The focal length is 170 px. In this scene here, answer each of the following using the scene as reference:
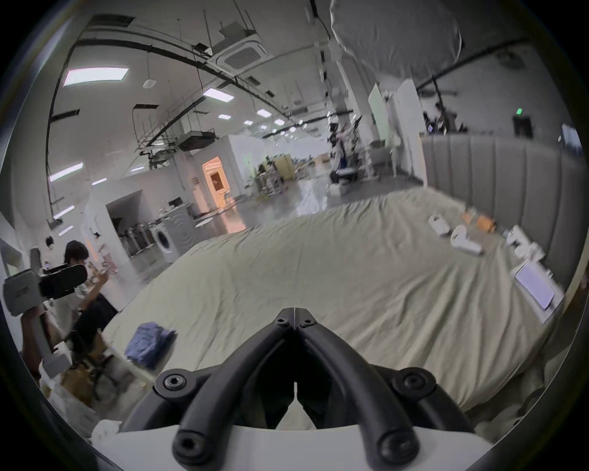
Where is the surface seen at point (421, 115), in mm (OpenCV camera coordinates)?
(1818, -1719, 1643)

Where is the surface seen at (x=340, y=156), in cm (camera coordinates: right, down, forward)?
(109.9, -188.8, 380.9)

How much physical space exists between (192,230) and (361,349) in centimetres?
313.7

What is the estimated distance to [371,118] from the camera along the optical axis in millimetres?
4503

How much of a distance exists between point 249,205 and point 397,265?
544.3cm

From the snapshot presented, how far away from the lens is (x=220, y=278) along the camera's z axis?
2.387 ft

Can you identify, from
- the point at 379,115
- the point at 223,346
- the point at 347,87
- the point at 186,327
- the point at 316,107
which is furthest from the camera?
the point at 316,107

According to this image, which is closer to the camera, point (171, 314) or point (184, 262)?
point (171, 314)

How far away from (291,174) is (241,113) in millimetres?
3789

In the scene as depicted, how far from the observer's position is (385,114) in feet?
9.423

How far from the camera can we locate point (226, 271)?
0.763 m

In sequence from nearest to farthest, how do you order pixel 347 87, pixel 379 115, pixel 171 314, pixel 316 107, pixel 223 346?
pixel 223 346, pixel 171 314, pixel 379 115, pixel 347 87, pixel 316 107

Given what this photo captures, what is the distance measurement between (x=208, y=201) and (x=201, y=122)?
3688 millimetres

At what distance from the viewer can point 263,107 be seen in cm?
619.7

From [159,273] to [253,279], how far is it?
2814 millimetres

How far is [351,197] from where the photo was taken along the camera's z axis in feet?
9.755

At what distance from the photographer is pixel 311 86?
18.908 feet

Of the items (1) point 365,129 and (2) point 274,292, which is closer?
(2) point 274,292

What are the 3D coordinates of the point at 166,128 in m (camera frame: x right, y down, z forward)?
(-4.286, -3.576, 4.031)

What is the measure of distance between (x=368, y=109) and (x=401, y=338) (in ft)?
20.993

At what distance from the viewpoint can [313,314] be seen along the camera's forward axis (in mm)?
419

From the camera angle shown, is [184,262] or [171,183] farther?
[171,183]

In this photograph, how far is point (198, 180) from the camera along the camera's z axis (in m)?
7.134
